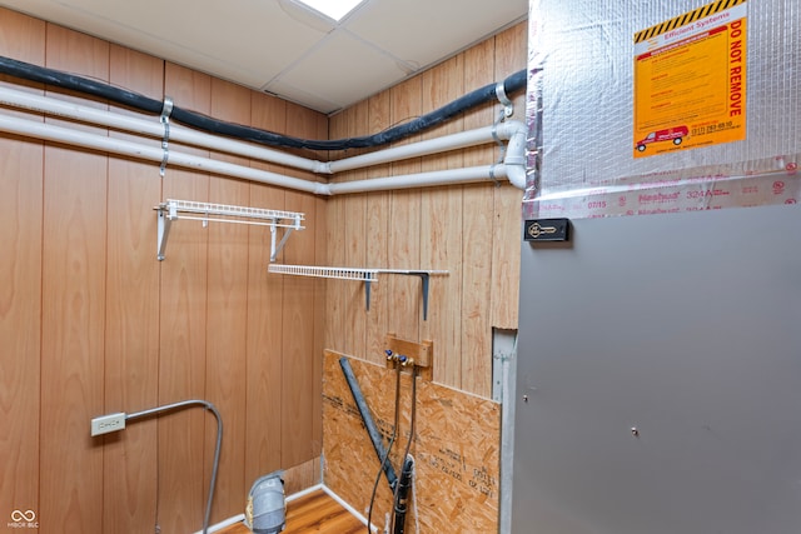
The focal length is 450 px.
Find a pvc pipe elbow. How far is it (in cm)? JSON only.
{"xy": [516, 155], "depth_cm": 171.0}
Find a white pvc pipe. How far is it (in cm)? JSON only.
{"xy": [431, 146], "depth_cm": 201.8}
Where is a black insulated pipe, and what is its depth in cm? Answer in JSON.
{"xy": [368, 420], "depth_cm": 234.5}
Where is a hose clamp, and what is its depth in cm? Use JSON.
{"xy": [167, 133], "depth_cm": 204.7}
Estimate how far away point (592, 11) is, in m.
1.126
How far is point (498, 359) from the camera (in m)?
1.856
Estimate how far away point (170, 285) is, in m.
2.133
